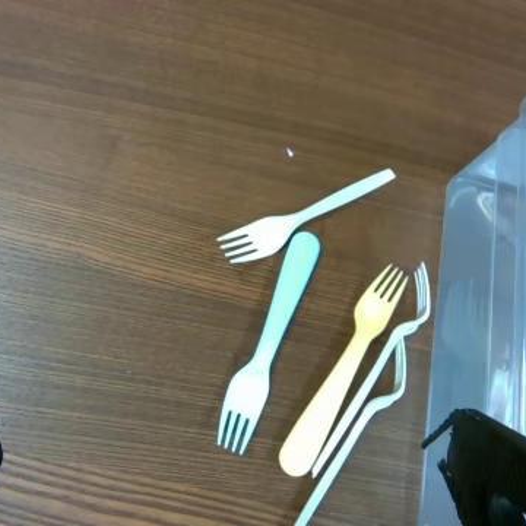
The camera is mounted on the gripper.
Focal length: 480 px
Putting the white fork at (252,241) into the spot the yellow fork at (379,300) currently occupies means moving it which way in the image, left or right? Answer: right
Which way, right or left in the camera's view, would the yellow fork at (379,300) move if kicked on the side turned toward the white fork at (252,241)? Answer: right
